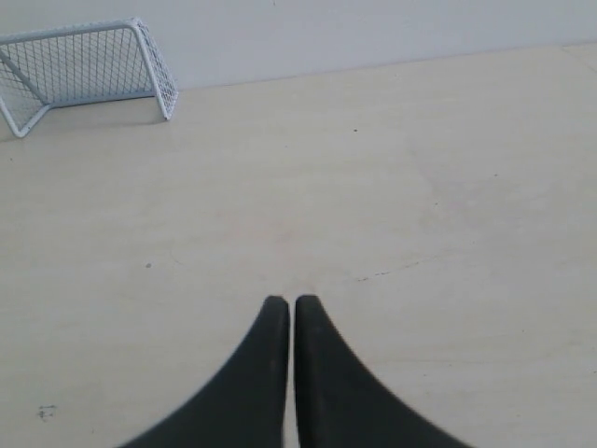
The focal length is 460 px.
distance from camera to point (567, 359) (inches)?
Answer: 11.0
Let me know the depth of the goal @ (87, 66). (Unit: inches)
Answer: 24.5
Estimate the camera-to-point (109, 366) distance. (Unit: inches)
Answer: 12.4
